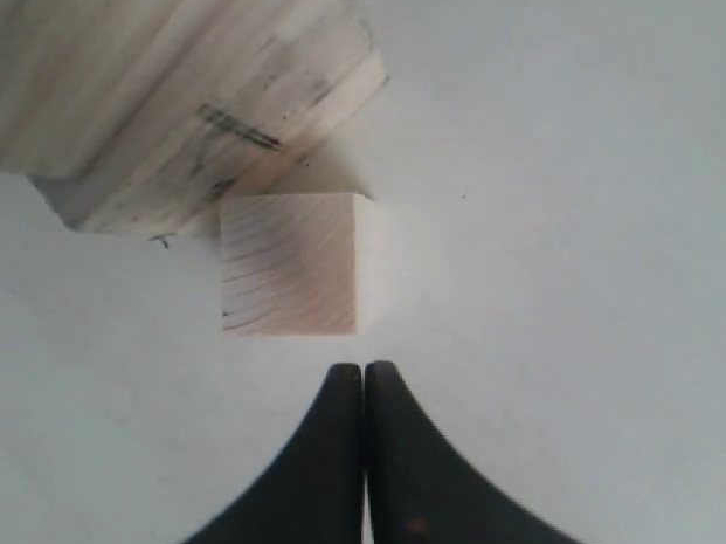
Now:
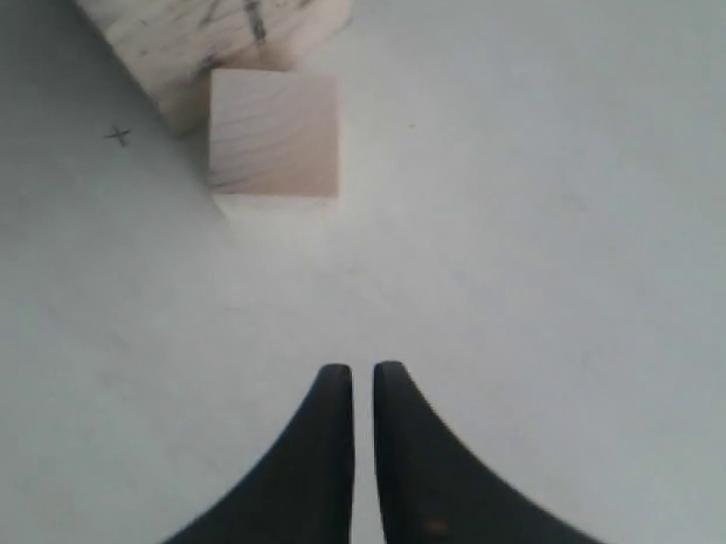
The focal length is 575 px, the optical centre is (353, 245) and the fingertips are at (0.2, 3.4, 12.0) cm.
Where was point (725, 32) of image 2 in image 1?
out of view
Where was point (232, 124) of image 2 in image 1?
[240, 260]
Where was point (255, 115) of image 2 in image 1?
[263, 247]
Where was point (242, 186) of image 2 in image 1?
[255, 326]
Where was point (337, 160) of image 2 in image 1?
[352, 292]
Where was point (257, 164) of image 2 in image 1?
[269, 302]
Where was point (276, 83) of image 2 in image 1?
[284, 209]
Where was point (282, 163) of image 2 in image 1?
[295, 300]
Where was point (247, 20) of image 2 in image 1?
[249, 144]
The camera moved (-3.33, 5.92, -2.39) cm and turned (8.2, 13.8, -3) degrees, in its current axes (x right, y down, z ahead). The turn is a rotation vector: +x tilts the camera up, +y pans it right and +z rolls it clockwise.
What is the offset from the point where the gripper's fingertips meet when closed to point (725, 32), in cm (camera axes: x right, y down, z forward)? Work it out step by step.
Match in image 1: out of view, so can't triangulate
Depth ≈ 23.2 cm
Right of the camera = (x - centre x) × depth / focal length = (725 - 353) × 23.2 / 575 = 15.0 cm
Down from the camera = (y - centre y) × depth / focal length = (32 - 245) × 23.2 / 575 = -8.6 cm
Offset = (right, down, depth) - fingertips = (15.0, -8.6, 23.2) - (0.2, 3.4, 12.0) = (14.8, -12.0, 11.2) cm
Between the fingers? no
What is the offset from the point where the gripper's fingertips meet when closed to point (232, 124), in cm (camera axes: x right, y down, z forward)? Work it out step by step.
Match in image 1: (240, 260)
Lens distortion: small
With the camera's turn undone = (240, 260) rotated by (-8.2, -13.8, 3) degrees = (80, 338)
Disparity in y = 338 - 124 = 214 px
Pixels from centre = 338 - 245 = 93 px
Depth = (focal length × move down - pixels from centre × move ahead) / disparity = (575 × 5.92 - 93 × (-2.39)) / 214 = (3404 - (-222.27)) / 214 = 3626.27 / 214 = 16.9 cm
Right of the camera = (x - centre x) × depth / focal length = (232 - 353) × 16.9 / 575 = -3.6 cm
Down from the camera = (y - centre y) × depth / focal length = (124 - 245) × 16.9 / 575 = -3.6 cm
Offset = (right, down, depth) - fingertips = (-3.6, -3.6, 16.9) - (0.2, 3.4, 12.0) = (-3.8, -7.0, 4.9) cm
Between the fingers? no
